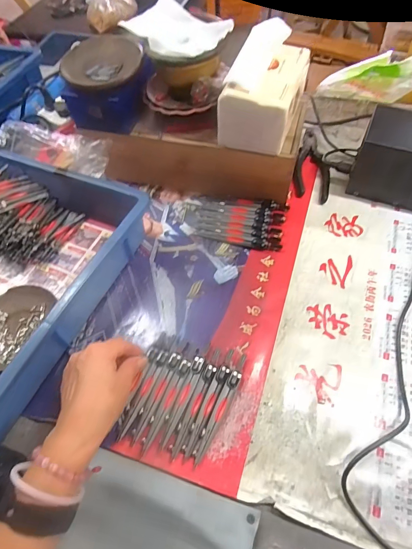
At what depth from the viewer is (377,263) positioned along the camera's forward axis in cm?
49.6

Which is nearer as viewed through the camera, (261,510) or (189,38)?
(261,510)

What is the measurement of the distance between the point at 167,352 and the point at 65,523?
18.9 cm

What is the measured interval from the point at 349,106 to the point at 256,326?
1.673 ft

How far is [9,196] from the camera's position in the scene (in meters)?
0.524

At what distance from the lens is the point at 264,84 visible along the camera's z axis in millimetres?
434

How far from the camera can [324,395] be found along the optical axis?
0.401 m

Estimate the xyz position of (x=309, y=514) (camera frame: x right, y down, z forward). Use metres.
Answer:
(0.099, 0.229, 0.337)

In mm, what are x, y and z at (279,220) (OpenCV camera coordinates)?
(113, -82, 541)

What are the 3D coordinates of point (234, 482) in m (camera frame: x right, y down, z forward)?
(0.028, 0.210, 0.355)

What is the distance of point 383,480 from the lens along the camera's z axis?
352mm

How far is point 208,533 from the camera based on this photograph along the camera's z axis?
0.329 m

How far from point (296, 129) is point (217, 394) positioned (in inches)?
14.93

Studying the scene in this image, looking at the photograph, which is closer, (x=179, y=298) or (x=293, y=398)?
(x=293, y=398)

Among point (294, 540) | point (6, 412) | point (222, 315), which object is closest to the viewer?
point (294, 540)

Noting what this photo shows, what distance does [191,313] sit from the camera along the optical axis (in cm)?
46.8

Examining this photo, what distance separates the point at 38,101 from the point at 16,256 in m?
0.386

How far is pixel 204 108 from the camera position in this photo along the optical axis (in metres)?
0.484

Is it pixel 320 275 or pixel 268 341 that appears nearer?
pixel 268 341

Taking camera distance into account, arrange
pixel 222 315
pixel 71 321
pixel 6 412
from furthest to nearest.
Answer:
1. pixel 222 315
2. pixel 71 321
3. pixel 6 412

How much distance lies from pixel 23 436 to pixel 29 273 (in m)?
0.224

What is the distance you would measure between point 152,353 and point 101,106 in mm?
351

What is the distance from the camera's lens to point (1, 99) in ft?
2.175
